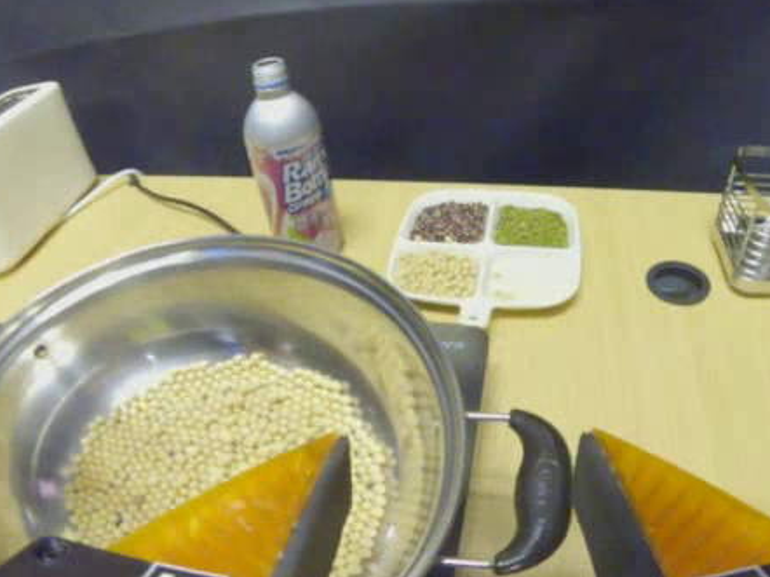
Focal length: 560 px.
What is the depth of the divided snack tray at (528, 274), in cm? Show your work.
Actual size ≈ 15.6 cm
Edges: (389, 257), (580, 257)
Size in pixels = 580 - 389 = 191 px
Depth = focal length * actual size / size in pixels = 560 * 15.6 / 191 = 45.7 cm
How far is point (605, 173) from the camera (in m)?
0.649
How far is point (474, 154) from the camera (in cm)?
65.8
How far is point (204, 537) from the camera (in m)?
0.089
